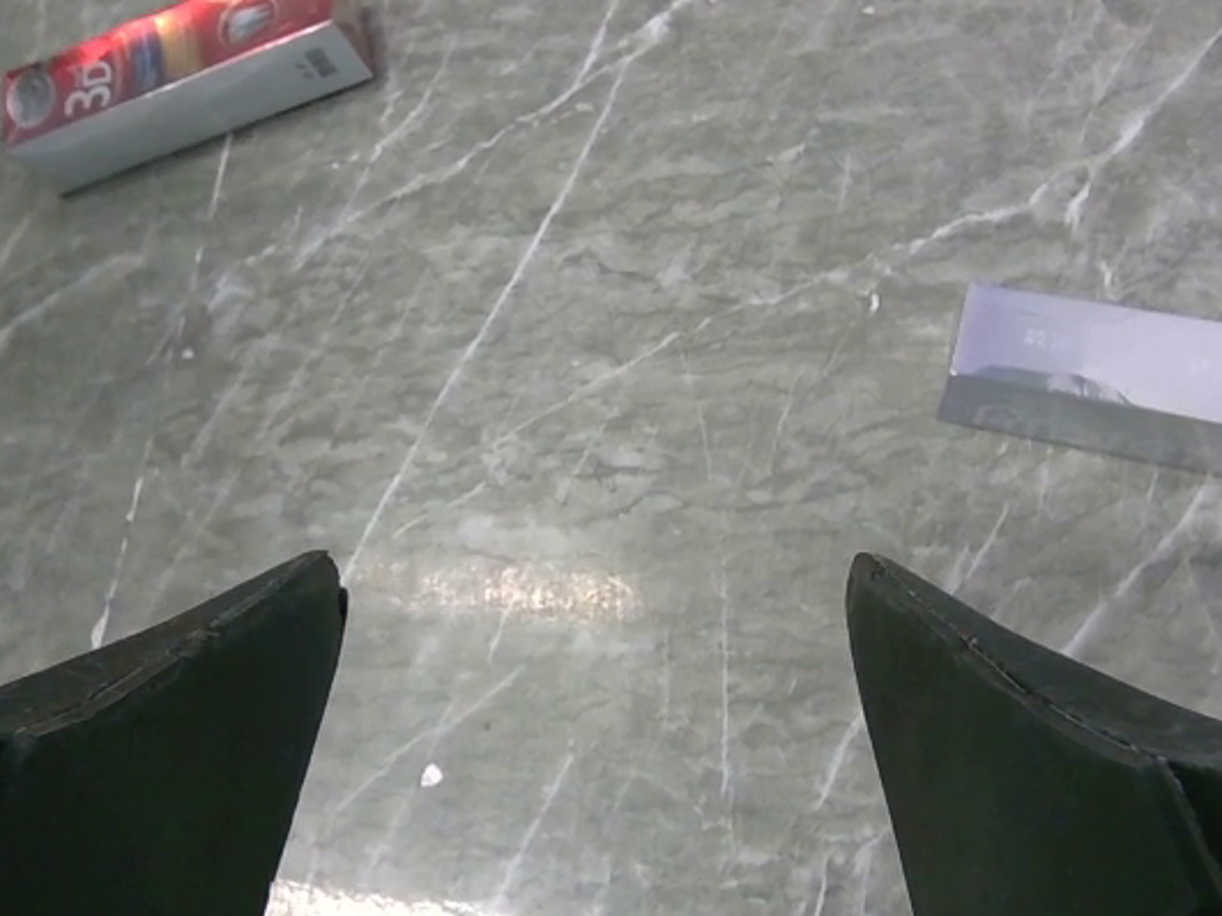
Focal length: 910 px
The red box at (270, 42) appears at a camera distance of 44.4 centimeters.
At its longest, the red box at (270, 42) measures roughly 20.1 centimeters.
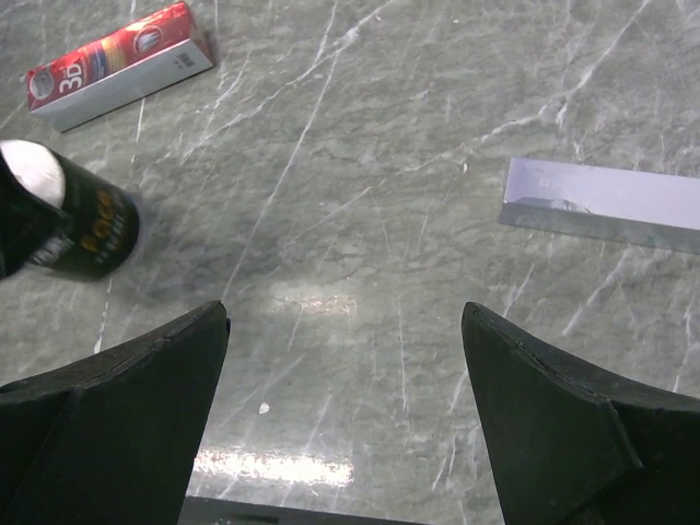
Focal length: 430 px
The pale grey box at (642, 208) appears at a camera distance of 28.9 centimeters.
